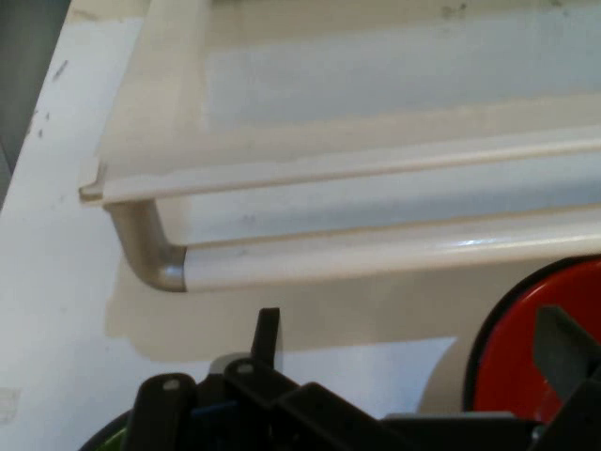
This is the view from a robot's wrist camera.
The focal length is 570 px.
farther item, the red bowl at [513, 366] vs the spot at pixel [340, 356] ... the spot at pixel [340, 356]
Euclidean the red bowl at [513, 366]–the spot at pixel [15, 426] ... 250 mm
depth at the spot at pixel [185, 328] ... 316 mm
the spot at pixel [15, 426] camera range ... 299 mm
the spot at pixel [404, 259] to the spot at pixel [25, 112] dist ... 599 mm
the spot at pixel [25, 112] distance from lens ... 681 mm
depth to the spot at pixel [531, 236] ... 229 mm
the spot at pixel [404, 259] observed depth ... 232 mm
